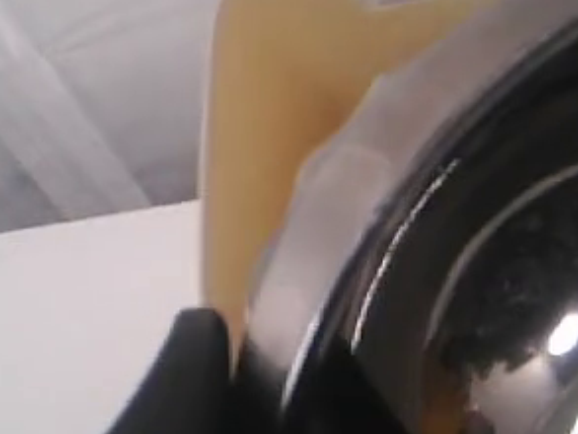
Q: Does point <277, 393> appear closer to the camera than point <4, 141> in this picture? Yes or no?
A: yes
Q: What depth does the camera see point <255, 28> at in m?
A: Roughly 0.390 meters.
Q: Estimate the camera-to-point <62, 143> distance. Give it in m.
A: Roughly 0.580 meters from the viewpoint.
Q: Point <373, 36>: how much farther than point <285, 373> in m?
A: My estimate is 0.351 meters.
